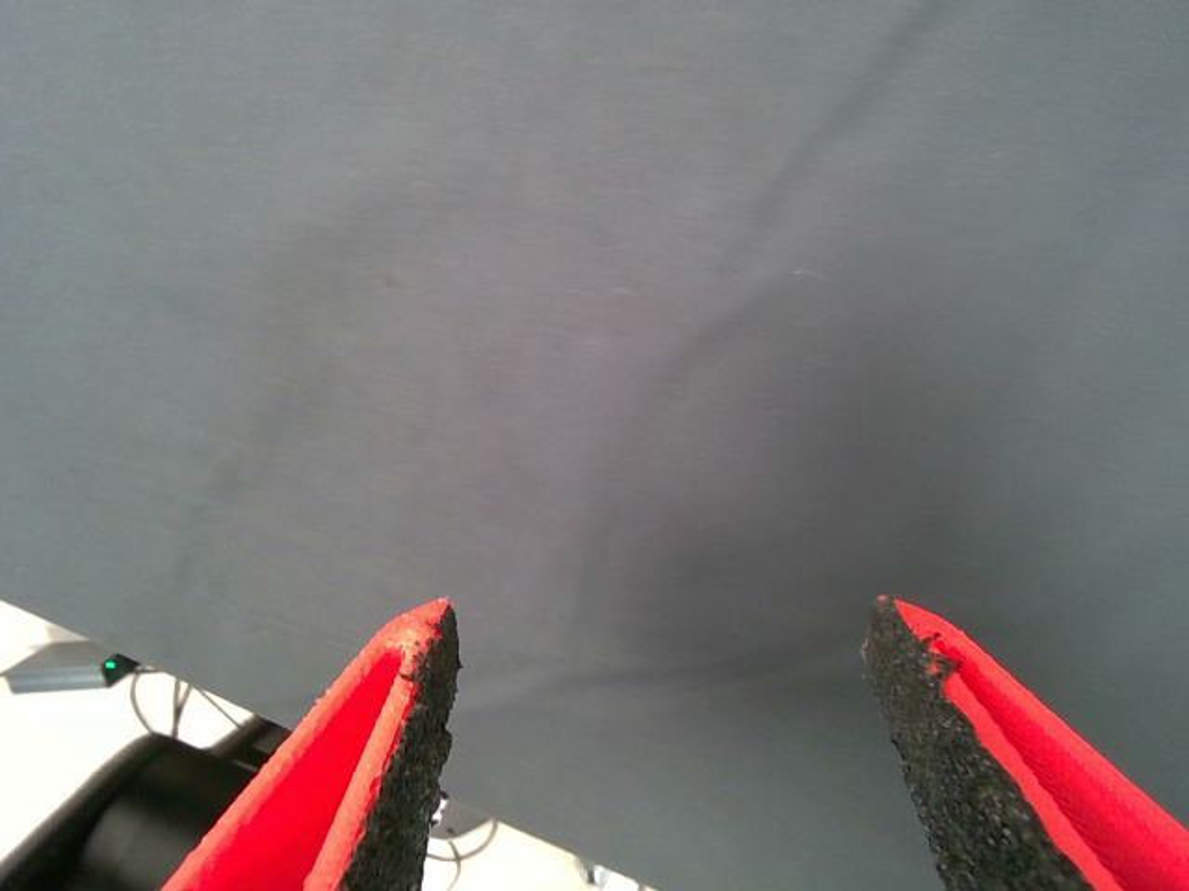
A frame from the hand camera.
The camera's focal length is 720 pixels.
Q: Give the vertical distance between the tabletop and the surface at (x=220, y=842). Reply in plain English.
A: Relative to the tabletop, the height of the surface at (x=220, y=842) is 13.9 cm.
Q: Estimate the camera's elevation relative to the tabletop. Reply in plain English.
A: The lens's height over the tabletop is 18.3 cm.
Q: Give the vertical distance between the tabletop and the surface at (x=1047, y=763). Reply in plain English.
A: The surface at (x=1047, y=763) is 12.0 cm above the tabletop.
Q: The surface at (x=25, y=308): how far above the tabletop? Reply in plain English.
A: Relative to the tabletop, the height of the surface at (x=25, y=308) is 0.0 cm.
